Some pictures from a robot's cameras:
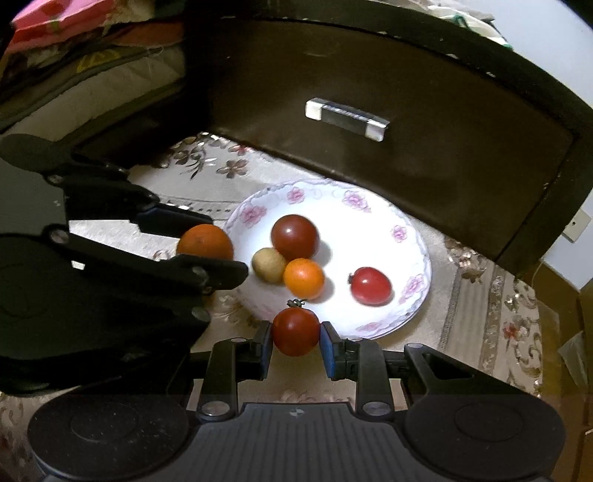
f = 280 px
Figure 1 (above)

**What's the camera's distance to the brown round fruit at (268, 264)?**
about 21.3 cm

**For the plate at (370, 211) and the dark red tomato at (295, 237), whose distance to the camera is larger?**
the plate

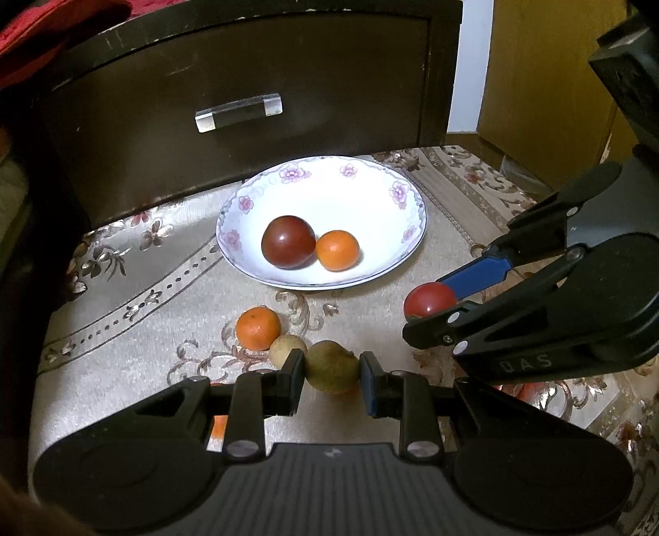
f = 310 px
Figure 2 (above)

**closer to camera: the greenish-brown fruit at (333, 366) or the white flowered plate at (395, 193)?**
the greenish-brown fruit

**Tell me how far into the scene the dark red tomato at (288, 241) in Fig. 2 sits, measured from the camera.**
about 22.2 cm

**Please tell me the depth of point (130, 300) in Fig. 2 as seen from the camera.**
about 23.7 cm

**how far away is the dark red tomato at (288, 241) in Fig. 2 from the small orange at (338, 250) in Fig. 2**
about 3.7 cm

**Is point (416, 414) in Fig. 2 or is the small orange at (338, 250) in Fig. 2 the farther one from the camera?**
the small orange at (338, 250) in Fig. 2

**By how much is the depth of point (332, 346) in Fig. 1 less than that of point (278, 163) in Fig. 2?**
23.4 cm

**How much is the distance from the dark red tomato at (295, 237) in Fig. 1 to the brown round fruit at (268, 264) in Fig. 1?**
about 3.0 cm

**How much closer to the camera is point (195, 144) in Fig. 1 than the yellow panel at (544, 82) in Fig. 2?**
13.5 cm

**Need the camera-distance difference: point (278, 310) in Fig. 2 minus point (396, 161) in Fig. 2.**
about -12.5 cm

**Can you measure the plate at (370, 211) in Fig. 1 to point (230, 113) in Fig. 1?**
about 24.4 cm

